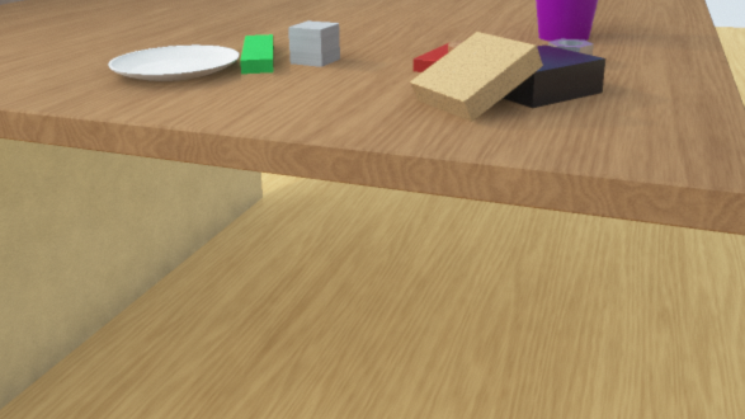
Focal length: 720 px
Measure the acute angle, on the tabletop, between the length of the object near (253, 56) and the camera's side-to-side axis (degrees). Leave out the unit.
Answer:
83
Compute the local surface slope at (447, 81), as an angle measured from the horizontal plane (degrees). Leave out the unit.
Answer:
26
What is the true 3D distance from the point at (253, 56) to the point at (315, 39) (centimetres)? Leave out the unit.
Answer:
6.7
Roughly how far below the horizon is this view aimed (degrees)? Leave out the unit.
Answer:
25
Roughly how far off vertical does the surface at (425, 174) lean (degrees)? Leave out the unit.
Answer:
0
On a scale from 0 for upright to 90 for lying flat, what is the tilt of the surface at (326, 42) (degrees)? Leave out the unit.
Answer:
0
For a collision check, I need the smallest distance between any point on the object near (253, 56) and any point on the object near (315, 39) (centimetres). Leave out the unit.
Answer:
1.8
